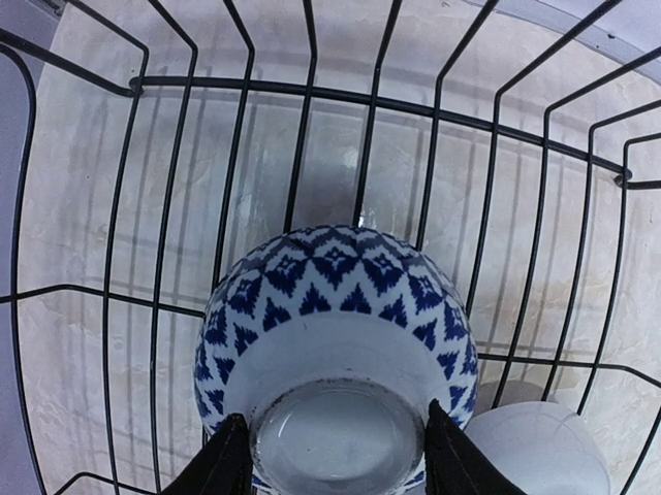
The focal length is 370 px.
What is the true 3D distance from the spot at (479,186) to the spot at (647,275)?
13.2 cm
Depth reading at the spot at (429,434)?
8.7 cm
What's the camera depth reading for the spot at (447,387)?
10.1 cm
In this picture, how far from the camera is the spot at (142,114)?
16.3 cm
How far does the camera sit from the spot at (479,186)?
16.3 cm
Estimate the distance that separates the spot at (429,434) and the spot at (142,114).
18.7 cm
